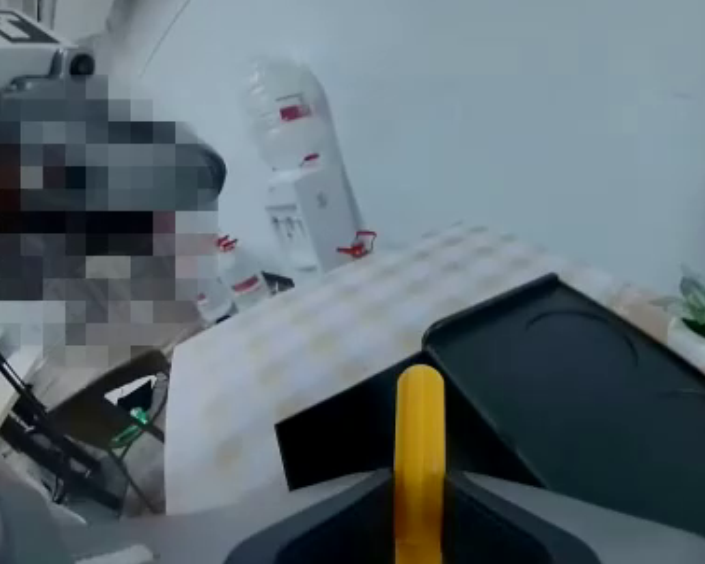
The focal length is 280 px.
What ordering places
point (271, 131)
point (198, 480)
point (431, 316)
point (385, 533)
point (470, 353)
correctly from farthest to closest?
point (271, 131)
point (431, 316)
point (198, 480)
point (470, 353)
point (385, 533)

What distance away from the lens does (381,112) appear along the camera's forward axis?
0.951 metres

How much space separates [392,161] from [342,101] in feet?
0.991

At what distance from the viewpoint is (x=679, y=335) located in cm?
14.1

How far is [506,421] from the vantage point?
0.118 m

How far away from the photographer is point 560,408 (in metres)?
0.111

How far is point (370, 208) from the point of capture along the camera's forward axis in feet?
3.986

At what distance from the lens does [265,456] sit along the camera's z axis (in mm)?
232

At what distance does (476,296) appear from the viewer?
333 millimetres

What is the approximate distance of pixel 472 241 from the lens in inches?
18.62

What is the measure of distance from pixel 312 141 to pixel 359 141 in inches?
6.87

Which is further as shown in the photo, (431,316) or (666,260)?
(666,260)

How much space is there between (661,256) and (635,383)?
2.865 ft

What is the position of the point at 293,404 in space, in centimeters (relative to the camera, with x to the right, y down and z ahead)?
(-6.5, 12.2, 27.7)

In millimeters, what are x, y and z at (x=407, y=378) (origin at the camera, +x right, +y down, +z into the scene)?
(21, 39, 107)

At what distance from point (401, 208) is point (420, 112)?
0.361 m

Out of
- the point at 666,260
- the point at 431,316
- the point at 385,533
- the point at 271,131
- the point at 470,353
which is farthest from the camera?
the point at 271,131

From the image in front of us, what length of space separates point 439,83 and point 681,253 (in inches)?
35.36

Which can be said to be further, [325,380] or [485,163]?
[485,163]

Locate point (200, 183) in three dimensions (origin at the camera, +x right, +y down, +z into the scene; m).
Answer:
(-0.080, -0.052, 0.146)

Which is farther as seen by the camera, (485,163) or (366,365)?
(485,163)

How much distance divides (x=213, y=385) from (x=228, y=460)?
0.127 meters

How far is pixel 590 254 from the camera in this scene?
2.315 ft
